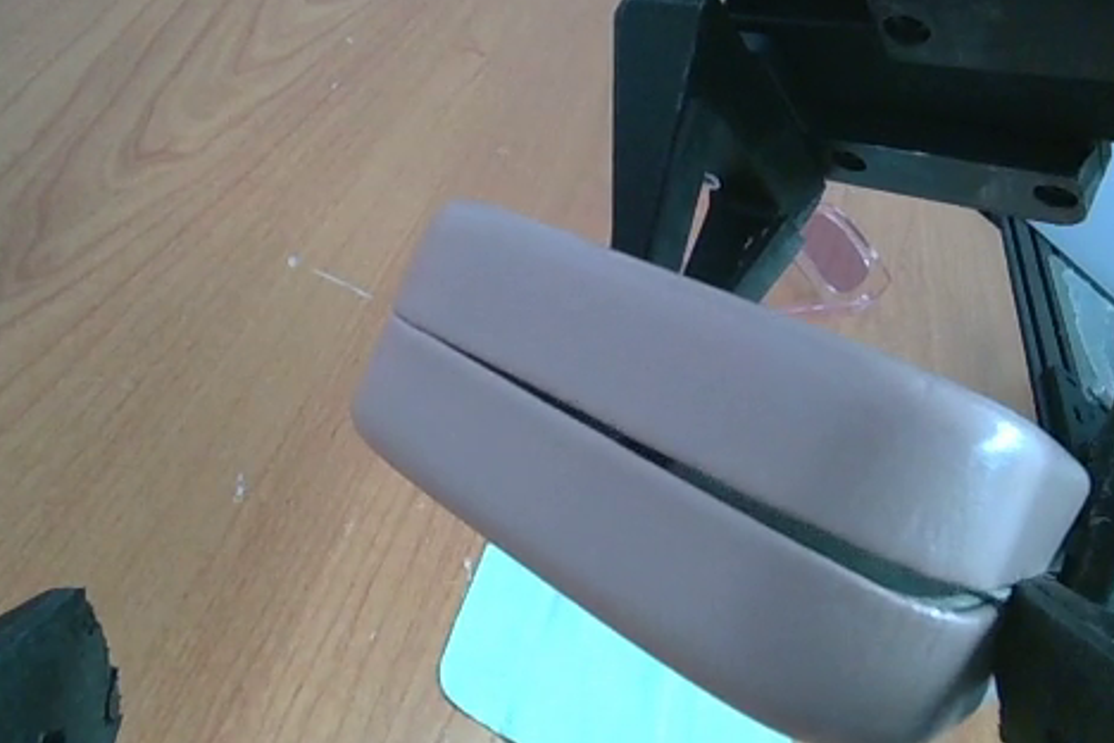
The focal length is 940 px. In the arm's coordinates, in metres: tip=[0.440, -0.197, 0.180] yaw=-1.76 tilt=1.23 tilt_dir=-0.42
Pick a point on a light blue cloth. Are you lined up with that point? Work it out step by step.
Light blue cloth: at (532, 663)
Where the gripper would land if lowered straight down: (545, 648)
Error right in the image ≈ 0.105 m
Error up in the image ≈ 0.076 m
Image right, in the arm's axes = (cos(yaw), sin(yaw)) = (cos(-1.76), sin(-1.76)) = (-0.188, -0.982)
Image up, in the arm's axes = (-sin(yaw), cos(yaw)) = (0.982, -0.188)
Move = error right * image right + error up * image up = 0.105 * (-0.188, -0.982) + 0.076 * (0.982, -0.188) = (0.055, -0.117) m
Target = tip + move = (0.440, -0.197) + (0.055, -0.117) = (0.495, -0.314) m
Length of the move = sqrt(0.055^2 + (-0.117)^2) = 0.129 m
Lined up (within 0.02 m)? 0.129 >= 0.02, so no
